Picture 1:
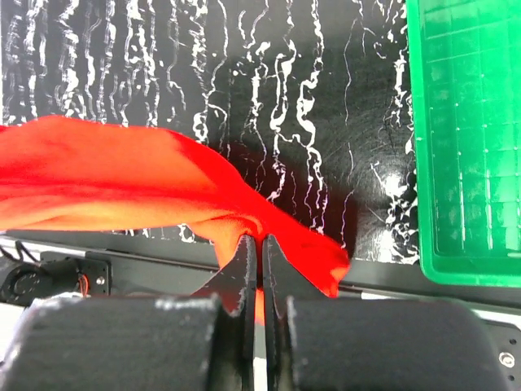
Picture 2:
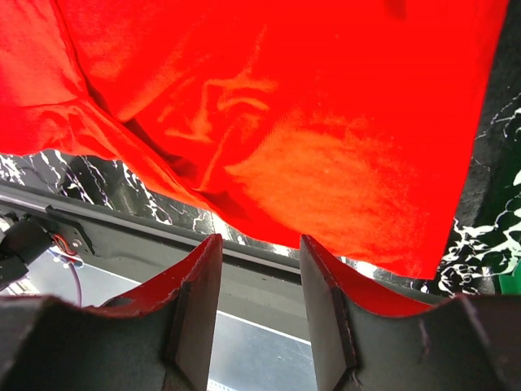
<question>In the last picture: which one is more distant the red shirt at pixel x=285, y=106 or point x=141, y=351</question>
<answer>the red shirt at pixel x=285, y=106</answer>
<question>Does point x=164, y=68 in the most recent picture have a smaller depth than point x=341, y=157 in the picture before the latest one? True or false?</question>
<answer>true</answer>
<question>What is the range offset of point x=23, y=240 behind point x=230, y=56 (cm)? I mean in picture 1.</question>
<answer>around 23.1 centimeters</answer>
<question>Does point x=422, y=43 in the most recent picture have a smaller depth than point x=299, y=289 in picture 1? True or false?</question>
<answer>false</answer>
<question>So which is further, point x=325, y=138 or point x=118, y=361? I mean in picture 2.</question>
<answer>point x=325, y=138</answer>
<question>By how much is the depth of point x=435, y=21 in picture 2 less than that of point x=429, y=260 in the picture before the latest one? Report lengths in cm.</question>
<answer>14.9 centimeters</answer>
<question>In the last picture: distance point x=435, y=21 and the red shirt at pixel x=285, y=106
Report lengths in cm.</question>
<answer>around 10.2 centimeters</answer>
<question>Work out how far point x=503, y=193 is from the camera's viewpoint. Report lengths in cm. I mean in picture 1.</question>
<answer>around 34.1 centimeters</answer>
